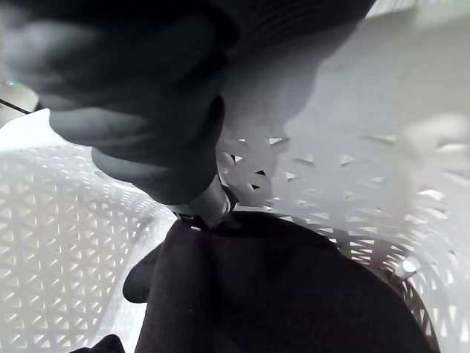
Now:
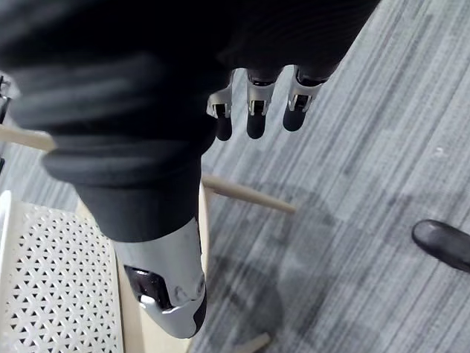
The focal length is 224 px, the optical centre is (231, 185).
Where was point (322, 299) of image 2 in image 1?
out of view
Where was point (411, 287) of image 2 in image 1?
out of view
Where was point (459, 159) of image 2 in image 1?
out of view
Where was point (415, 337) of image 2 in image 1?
out of view
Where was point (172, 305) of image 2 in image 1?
on the gripper
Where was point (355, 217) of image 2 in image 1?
out of view
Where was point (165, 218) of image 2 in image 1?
on the gripper
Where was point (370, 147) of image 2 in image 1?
out of view
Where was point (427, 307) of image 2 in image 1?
out of view
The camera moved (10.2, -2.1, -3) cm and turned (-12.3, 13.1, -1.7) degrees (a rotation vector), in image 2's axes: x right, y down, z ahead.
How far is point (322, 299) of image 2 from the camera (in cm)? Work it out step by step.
In image 1: out of view, so can't triangulate
Estimated depth ≈ 53.5 cm
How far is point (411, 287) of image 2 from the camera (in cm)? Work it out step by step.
In image 1: out of view, so can't triangulate
Estimated depth ≈ 45.6 cm
